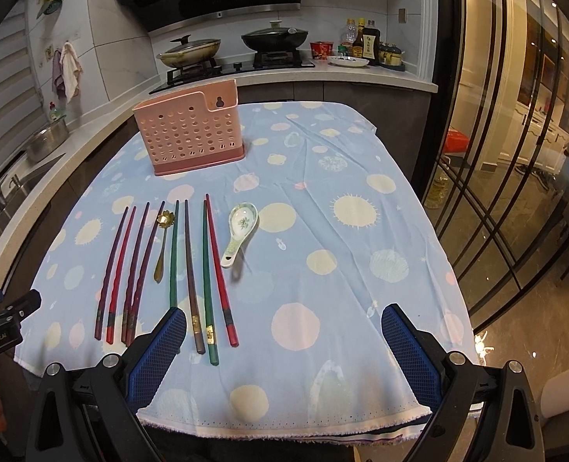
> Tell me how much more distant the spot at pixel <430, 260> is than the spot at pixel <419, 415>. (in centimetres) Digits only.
11.7
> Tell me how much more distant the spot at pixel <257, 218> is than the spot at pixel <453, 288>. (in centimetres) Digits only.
8.4
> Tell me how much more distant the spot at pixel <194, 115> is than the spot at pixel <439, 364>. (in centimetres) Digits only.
28.9
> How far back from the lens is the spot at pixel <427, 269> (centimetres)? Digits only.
24.9
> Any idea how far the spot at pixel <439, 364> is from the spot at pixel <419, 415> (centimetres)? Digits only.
15.7
